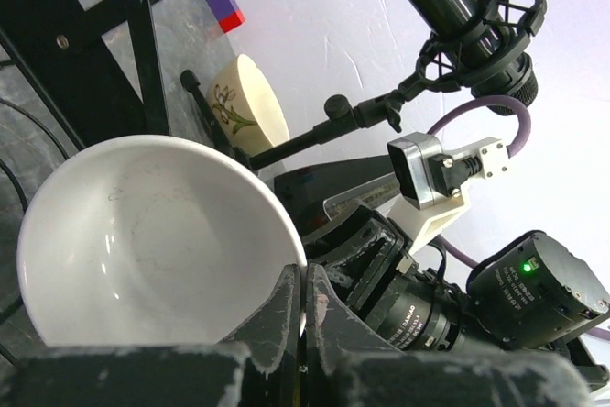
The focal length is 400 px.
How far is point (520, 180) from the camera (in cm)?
62.2
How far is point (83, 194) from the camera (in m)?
0.154
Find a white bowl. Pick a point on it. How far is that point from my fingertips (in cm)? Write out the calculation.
Where the fingertips would meet: at (303, 270), depth ~ 14.9 cm
White bowl: at (160, 238), depth ~ 18.1 cm
Ahead = object depth - fingertip depth = 18.1 - 14.9 = 3.2 cm
Right of the fingertips ~ -6.6 cm
Down from the fingertips ~ -1.0 cm
Total distance = sqrt(ahead**2 + right**2 + down**2) = sqrt(3.2**2 + (-6.6)**2 + (-1.0)**2) = 7.4 cm
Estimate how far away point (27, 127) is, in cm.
21.8
